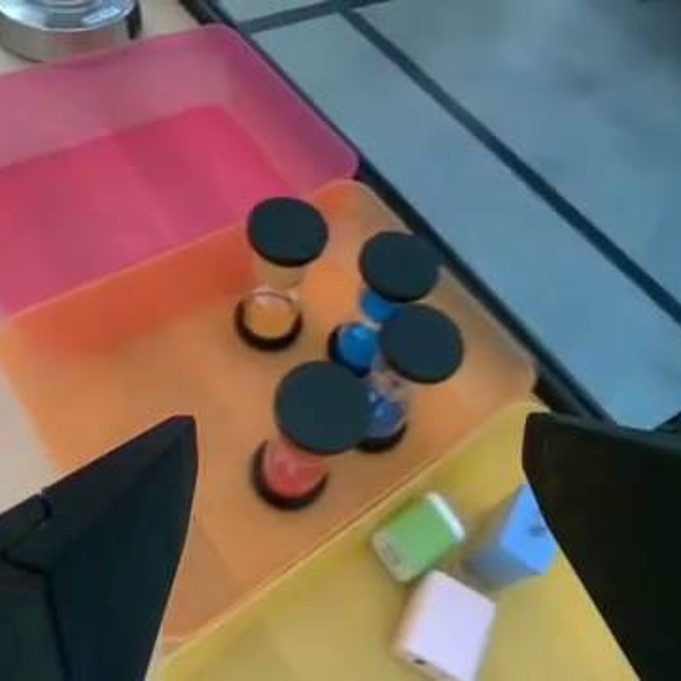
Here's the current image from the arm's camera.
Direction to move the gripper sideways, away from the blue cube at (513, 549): left.
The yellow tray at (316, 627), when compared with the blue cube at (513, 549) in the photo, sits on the left.
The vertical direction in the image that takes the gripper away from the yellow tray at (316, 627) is up.
